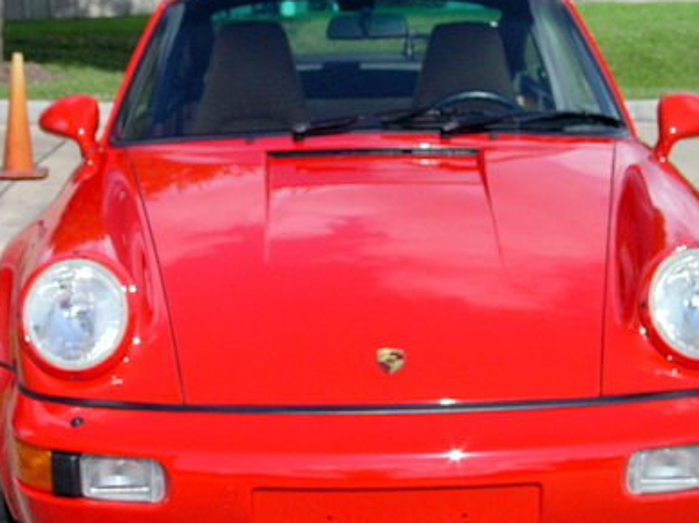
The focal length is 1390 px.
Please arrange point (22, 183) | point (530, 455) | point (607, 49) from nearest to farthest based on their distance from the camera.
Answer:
1. point (530, 455)
2. point (22, 183)
3. point (607, 49)

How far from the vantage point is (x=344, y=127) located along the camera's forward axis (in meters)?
3.81

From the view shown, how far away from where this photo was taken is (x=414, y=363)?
110 inches

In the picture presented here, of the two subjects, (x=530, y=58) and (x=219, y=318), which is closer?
(x=219, y=318)

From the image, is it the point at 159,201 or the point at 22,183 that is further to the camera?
the point at 22,183

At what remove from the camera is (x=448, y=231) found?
3165 millimetres

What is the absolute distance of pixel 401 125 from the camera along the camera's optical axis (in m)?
3.82

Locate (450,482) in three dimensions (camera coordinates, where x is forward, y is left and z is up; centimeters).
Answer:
(264, -19, -42)

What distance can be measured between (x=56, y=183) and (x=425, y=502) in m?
6.70

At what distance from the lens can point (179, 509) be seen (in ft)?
8.79

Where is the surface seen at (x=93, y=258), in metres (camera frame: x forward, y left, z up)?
(2.97, 0.55, 0.01)

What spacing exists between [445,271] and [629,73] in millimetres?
11486

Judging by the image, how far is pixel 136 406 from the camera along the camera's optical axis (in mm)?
2751

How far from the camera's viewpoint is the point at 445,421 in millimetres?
2700

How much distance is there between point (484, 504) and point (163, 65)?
201 cm

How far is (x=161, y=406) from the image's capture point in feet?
9.01

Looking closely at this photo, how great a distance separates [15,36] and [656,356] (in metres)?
16.3

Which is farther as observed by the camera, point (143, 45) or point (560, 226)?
point (143, 45)

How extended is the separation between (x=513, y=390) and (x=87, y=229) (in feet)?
3.54

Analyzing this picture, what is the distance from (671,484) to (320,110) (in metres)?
1.99

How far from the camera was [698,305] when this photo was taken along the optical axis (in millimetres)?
2885

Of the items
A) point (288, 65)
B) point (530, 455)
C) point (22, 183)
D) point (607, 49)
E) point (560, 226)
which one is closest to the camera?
point (530, 455)

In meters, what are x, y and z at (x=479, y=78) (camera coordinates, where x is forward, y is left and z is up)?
(4.14, -0.39, 0.55)
